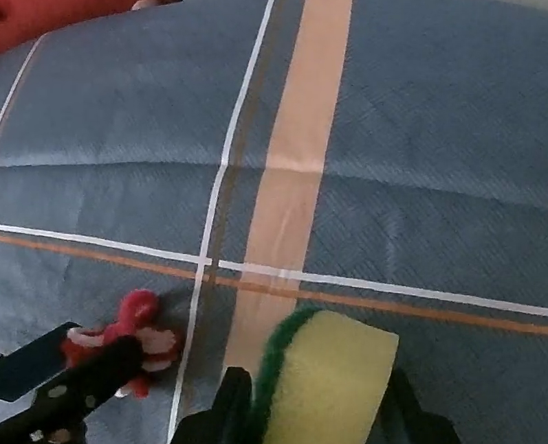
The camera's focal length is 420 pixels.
Of the surface at (461, 262) and the surface at (267, 382), the one farther from the camera is the surface at (461, 262).
Along the camera's viewing axis, the surface at (349, 425) is 3.4 inches out.
The surface at (420, 15) has a depth from the camera of 7.3 inches.
The surface at (388, 133) has a depth from the camera of 6.8 inches.
The surface at (349, 425) lies at a distance from the surface at (411, 234) of about 3.7 inches.
